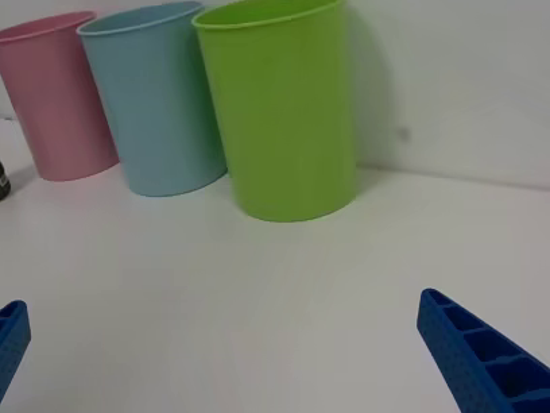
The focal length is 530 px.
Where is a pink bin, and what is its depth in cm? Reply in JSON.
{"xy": [47, 77], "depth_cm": 70.1}
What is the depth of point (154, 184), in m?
0.670
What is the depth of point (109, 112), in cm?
64.9
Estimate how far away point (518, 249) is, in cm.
44.7
